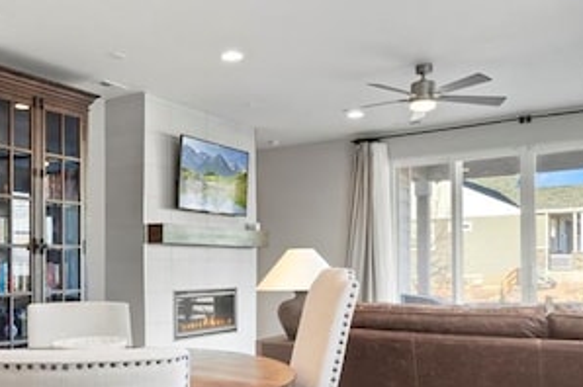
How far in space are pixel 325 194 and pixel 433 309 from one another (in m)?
4.70

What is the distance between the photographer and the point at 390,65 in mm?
4989

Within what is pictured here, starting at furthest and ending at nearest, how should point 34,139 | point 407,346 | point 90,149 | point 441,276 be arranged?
point 441,276 → point 90,149 → point 34,139 → point 407,346

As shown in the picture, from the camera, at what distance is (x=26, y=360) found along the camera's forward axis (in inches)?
41.3

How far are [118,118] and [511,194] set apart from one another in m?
4.15

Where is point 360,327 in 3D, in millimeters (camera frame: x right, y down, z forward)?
(342, 697, 3344)

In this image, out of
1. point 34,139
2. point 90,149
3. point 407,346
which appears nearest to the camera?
point 407,346

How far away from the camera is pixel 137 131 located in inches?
212

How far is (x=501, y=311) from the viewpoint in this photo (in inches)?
125

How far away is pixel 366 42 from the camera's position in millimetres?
4431

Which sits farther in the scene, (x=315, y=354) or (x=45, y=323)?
(x=45, y=323)

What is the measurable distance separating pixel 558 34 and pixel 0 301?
13.1ft

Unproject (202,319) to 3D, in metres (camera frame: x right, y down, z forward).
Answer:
(-0.86, 1.22, 5.98)

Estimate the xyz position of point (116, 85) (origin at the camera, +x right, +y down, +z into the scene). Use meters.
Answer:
(-1.43, -0.88, 5.11)

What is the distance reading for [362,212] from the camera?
24.7 feet

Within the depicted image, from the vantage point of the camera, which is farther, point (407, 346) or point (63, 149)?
point (63, 149)

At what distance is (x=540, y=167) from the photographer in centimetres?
705

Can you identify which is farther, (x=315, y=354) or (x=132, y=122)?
(x=132, y=122)

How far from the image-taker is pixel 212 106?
19.6 feet

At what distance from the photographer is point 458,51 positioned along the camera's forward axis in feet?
15.5

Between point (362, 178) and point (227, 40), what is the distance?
3662 mm

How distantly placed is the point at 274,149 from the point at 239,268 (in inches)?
87.1

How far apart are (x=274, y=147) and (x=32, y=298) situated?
14.8ft
